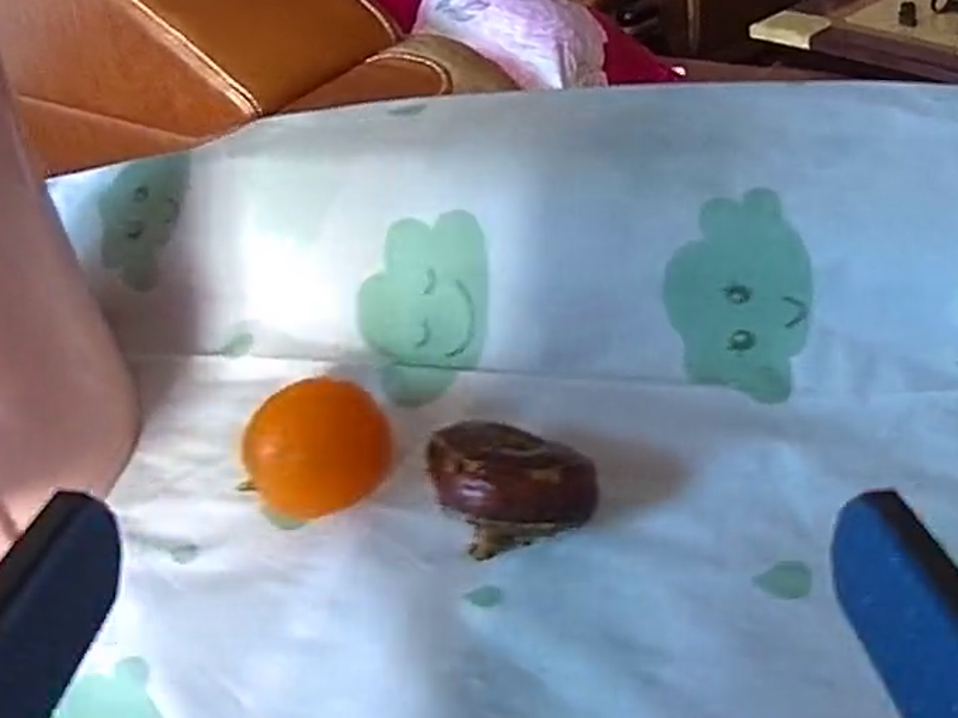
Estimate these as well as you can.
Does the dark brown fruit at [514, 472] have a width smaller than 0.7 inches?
no
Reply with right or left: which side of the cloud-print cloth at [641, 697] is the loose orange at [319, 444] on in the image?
left
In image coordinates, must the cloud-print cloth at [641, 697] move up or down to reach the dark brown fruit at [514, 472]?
up
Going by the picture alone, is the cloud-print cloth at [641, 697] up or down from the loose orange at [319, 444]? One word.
down
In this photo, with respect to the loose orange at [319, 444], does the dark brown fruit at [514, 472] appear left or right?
right
